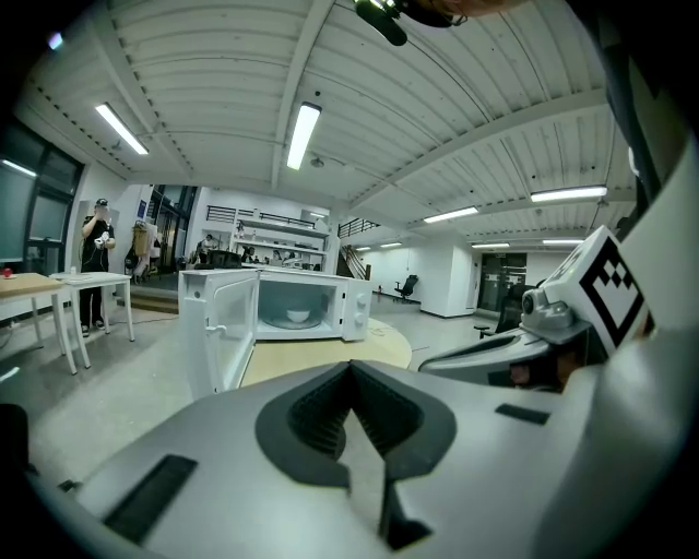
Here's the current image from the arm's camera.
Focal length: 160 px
depth at pixel [314, 192] - 3.6 m.
closer one (pixel [236, 328], the bowl located at [295, 318]) - Pixel [236, 328].
farther object (pixel [205, 179] | pixel [394, 146]) - Pixel [205, 179].
